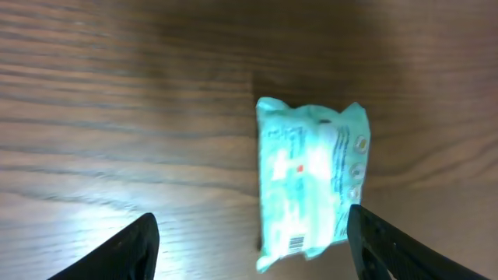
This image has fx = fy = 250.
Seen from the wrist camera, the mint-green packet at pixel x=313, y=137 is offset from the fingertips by 44 mm right.
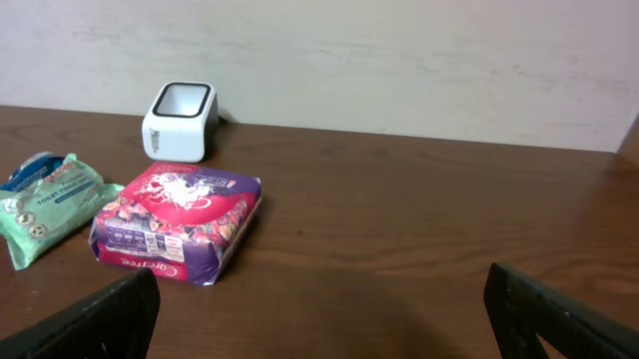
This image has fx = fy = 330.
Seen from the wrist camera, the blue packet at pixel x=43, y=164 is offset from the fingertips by 324 mm left.
